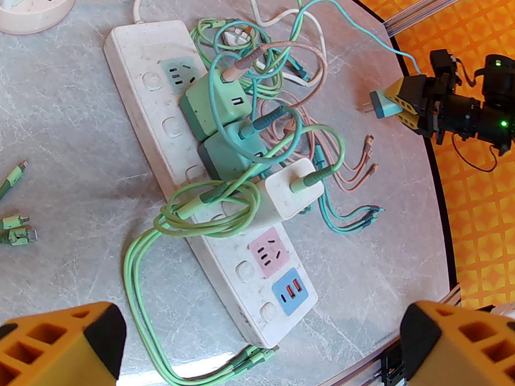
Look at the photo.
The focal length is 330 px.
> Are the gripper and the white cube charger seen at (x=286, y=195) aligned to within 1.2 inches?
no
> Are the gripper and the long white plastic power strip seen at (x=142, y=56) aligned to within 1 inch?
no
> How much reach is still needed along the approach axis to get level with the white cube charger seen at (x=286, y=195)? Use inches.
4.7 inches
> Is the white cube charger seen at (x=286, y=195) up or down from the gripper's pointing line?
down
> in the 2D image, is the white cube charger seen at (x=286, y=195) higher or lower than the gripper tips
higher
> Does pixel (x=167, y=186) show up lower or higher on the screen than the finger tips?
higher
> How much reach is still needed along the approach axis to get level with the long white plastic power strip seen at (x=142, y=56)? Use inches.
7.8 inches
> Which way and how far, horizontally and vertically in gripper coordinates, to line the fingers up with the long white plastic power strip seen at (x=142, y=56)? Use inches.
3.1 inches left, 1.8 inches up
